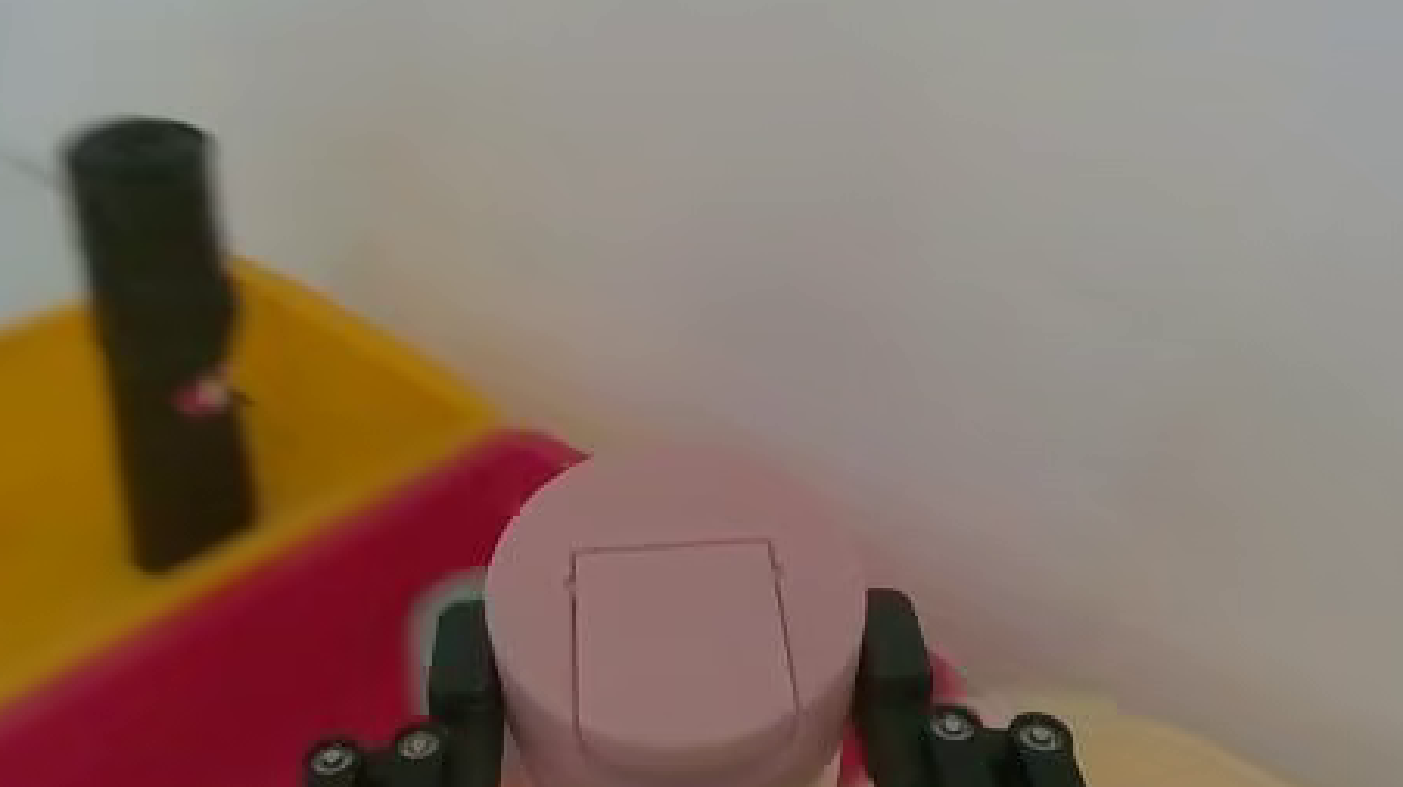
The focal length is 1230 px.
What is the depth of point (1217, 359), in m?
0.326
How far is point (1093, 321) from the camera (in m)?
0.345
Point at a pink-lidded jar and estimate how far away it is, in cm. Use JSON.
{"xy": [664, 648], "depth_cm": 15.3}
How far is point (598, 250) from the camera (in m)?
0.460
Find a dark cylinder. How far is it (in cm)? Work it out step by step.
Pixel: (160, 337)
Edges: (101, 354), (233, 330)
Size in pixels = √((233 − 101)² + (354 − 330)²) = 134 px
True size ≈ 4.2 cm
Depth = focal length × true size ÷ size in pixels = 1230 × 4.2 ÷ 134 = 38.6 cm
